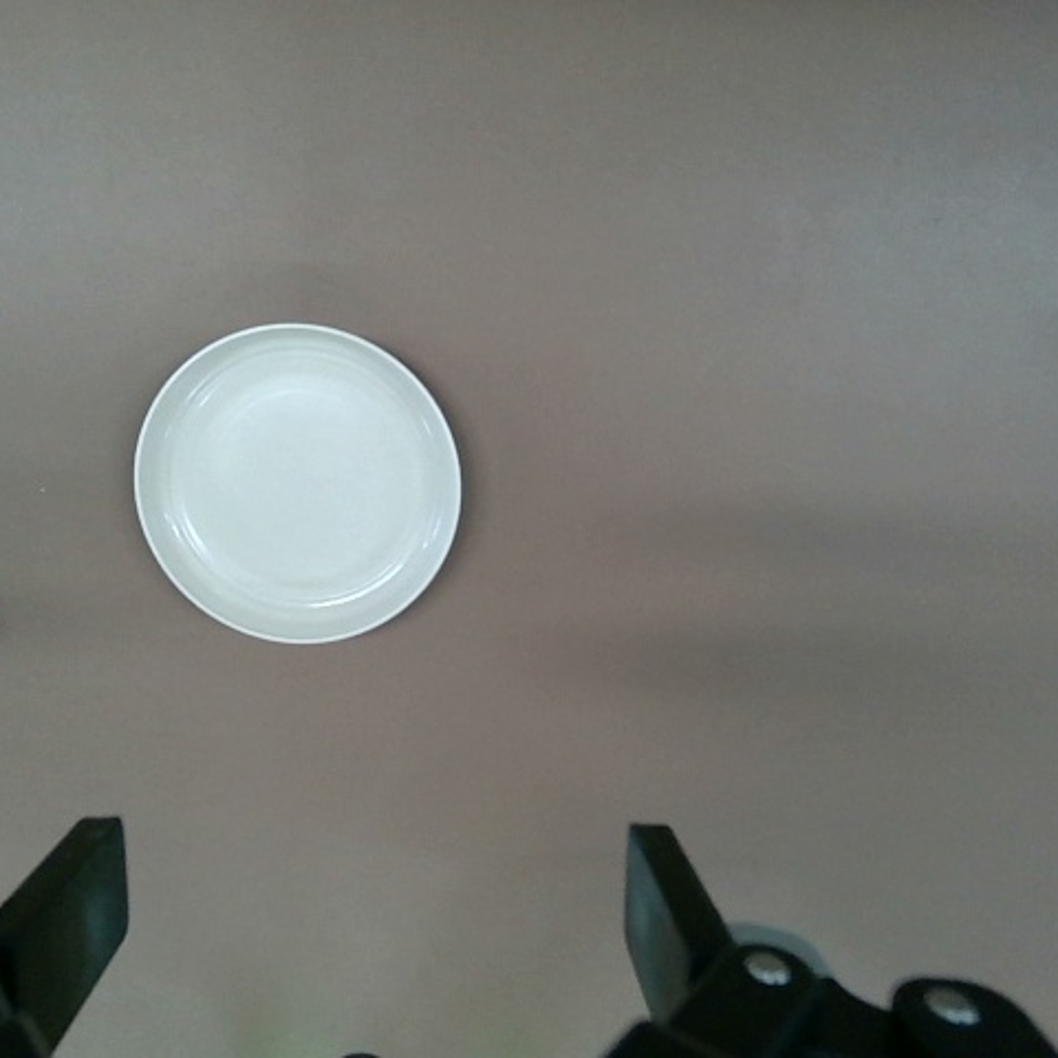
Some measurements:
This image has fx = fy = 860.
Prompt: Estimate the camera's range to the beige plate near [300, 486].
Response: 54.1 centimetres

Prompt: Give me the width of the beige plate near [300, 486], please.
Response: 20.1 centimetres

